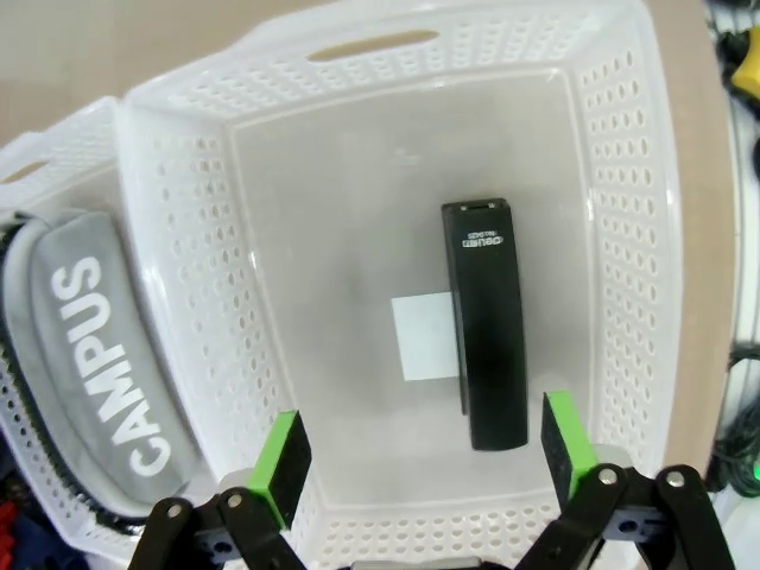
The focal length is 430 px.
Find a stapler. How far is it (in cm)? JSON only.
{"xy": [483, 322], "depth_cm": 18.0}
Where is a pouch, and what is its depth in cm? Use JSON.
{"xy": [100, 358], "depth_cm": 22.1}
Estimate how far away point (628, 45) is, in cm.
12.5
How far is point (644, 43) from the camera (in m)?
0.117
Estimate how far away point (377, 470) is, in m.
0.264
